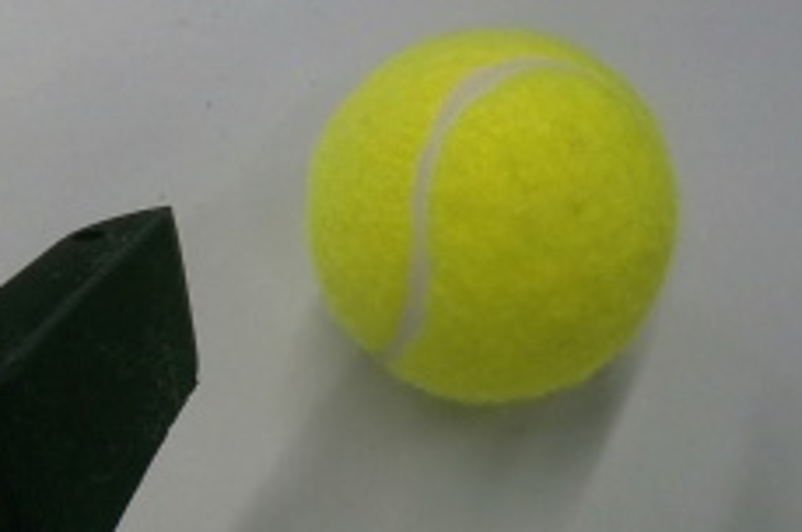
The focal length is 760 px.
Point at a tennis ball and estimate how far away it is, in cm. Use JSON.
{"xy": [492, 180], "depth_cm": 10.9}
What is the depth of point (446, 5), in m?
0.219
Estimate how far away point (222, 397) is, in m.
0.150
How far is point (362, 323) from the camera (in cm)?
12.7
